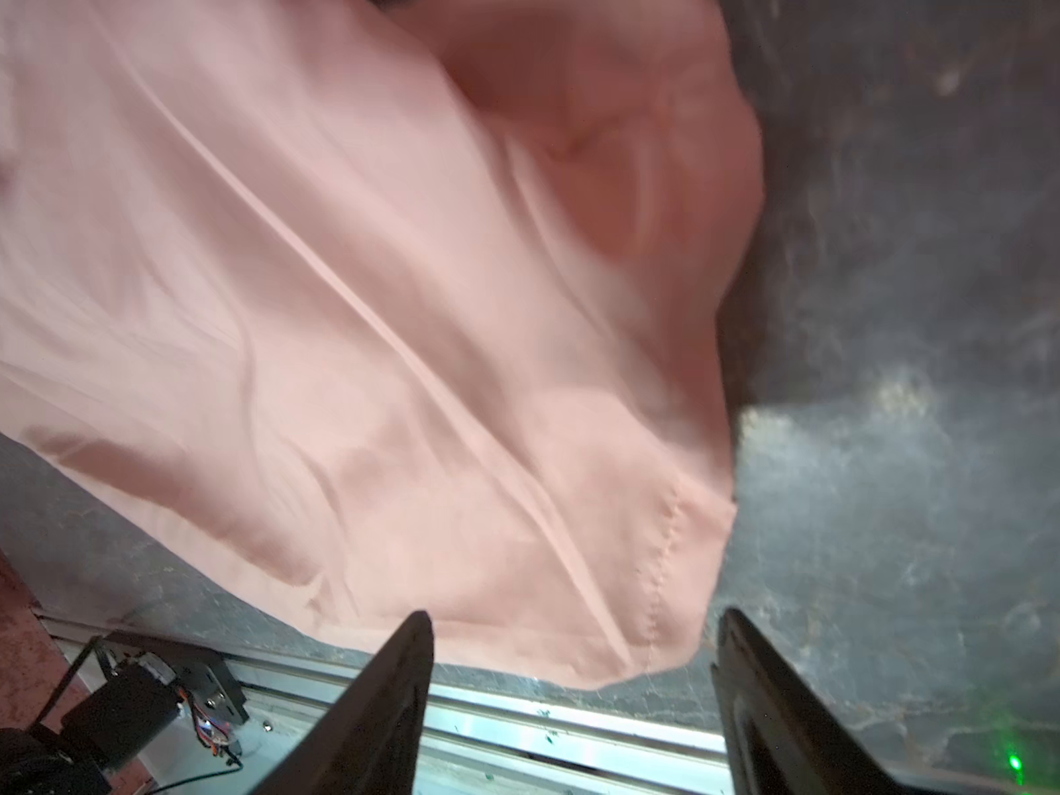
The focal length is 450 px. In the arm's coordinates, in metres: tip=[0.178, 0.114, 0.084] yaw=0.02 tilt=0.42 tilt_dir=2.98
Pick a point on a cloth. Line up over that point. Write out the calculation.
Cloth: pixel (340, 252)
Spot straight below the gripper: (629, 499)
Offset right in the image ≈ -0.082 m
Offset up in the image ≈ 0.068 m
Image right, in the arm's axes = (cos(yaw), sin(yaw)) = (cos(0.02), sin(0.02)) = (1.000, 0.020)
Image up, in the arm's axes = (-sin(yaw), cos(yaw)) = (-0.020, 1.000)
Move = offset right × image right + offset up × image up = -0.082 × (1.000, 0.020) + 0.068 × (-0.020, 1.000) = (-0.083, 0.066) m
Goal = tip + move = (0.178, 0.114) + (-0.083, 0.066) = (0.095, 0.180) m
Length of the move = √((-0.083)² + 0.066²) = 0.106 m
Already lined up (within 0.02 m)? 0.106 ≥ 0.02, so no
